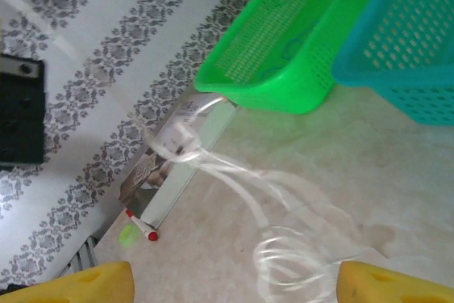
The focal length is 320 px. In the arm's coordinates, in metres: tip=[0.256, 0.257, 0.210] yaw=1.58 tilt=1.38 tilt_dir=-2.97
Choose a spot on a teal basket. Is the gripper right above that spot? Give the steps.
Teal basket: at (417, 47)
Where the gripper would land: below the image
Gap right in the image ≈ 0.122 m
Gap up in the image ≈ 0.271 m
Image right, in the arm's axes = (cos(yaw), sin(yaw)) = (cos(1.58), sin(1.58)) = (-0.009, 1.000)
Image up, in the arm's axes = (-sin(yaw), cos(yaw)) = (-1.000, -0.009)
Move = gap right × image right + gap up × image up = 0.122 × (-0.009, 1.000) + 0.271 × (-1.000, -0.009) = (-0.272, 0.120) m
Target = tip + move = (0.256, 0.257) + (-0.272, 0.120) = (-0.016, 0.377) m
Length of the move = √((-0.272)² + 0.120²) = 0.297 m
Lined up (within 0.02 m)? 0.297 ≥ 0.02, so no
